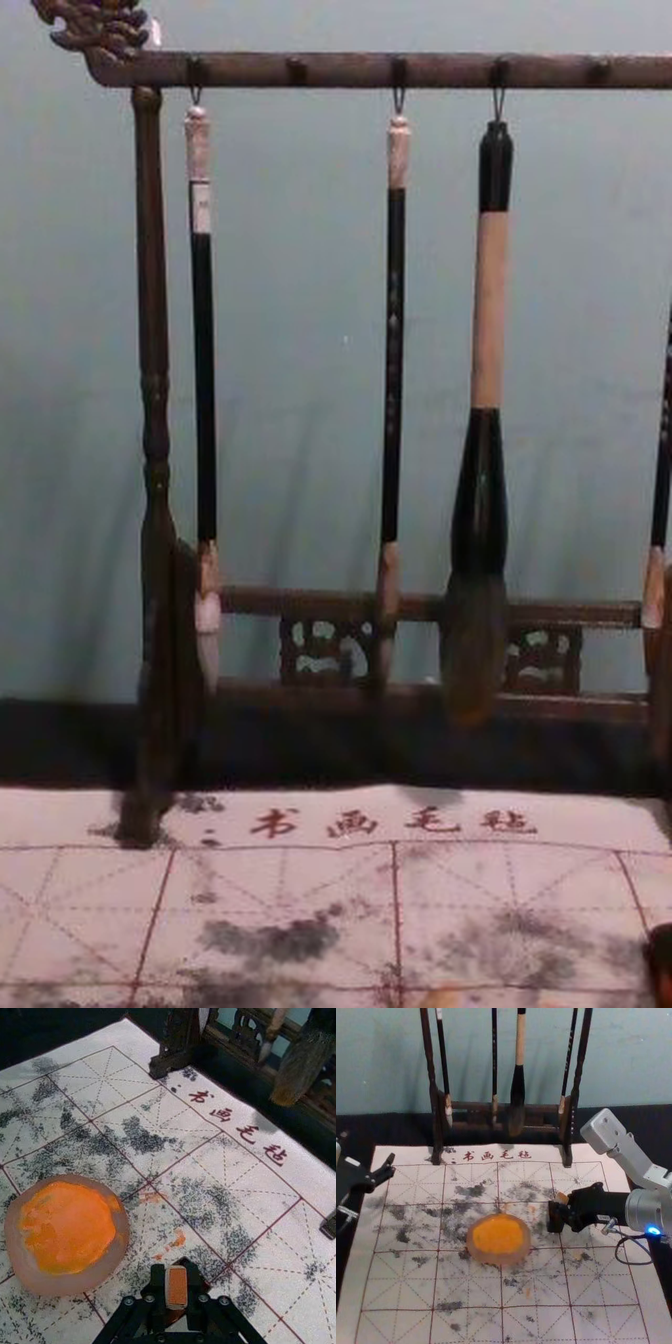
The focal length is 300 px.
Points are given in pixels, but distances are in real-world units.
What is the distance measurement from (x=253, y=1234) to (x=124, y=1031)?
32.5cm

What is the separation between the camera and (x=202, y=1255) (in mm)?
239

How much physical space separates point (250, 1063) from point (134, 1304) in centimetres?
25.1

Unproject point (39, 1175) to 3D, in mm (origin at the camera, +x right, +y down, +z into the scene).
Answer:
(-120, -1, 273)

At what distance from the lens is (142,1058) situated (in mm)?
379

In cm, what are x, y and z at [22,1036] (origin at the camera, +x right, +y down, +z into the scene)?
(-19.6, -18.8, 39.3)

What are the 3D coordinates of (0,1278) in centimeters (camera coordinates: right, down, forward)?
(-12.7, 7.8, 22.1)

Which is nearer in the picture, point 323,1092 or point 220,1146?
point 323,1092

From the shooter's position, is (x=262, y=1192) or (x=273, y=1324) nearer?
(x=273, y=1324)

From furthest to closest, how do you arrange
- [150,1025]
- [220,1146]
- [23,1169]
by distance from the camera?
1. [150,1025]
2. [220,1146]
3. [23,1169]

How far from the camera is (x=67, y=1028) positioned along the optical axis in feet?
1.347

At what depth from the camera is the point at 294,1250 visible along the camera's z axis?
9.60 inches

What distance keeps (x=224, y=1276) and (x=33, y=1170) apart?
19.3 centimetres

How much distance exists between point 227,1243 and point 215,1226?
0.018 metres

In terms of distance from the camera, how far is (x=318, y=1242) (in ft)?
0.821

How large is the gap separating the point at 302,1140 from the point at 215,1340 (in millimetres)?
263

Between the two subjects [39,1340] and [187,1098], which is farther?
[187,1098]

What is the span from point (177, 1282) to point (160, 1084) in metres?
0.264

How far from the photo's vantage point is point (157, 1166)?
0.285 metres

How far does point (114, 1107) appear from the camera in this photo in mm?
328

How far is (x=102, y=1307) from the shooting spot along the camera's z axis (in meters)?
0.214

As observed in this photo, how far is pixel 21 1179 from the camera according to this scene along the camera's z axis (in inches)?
10.59

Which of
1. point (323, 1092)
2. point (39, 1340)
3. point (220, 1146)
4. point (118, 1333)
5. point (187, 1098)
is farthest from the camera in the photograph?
point (187, 1098)
